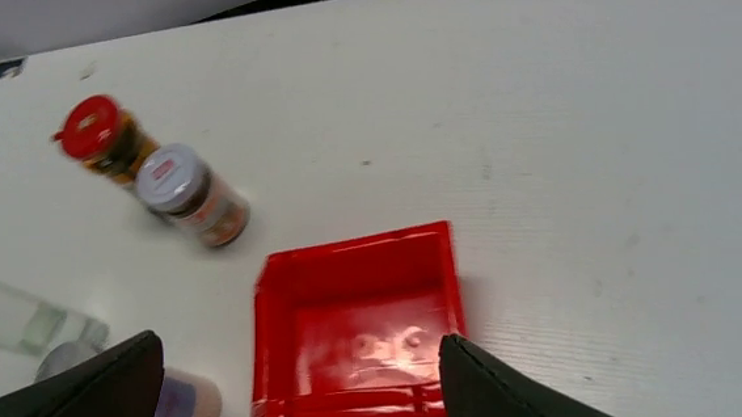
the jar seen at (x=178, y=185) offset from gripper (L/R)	left: 11.9 cm
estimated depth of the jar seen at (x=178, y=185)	43.8 cm
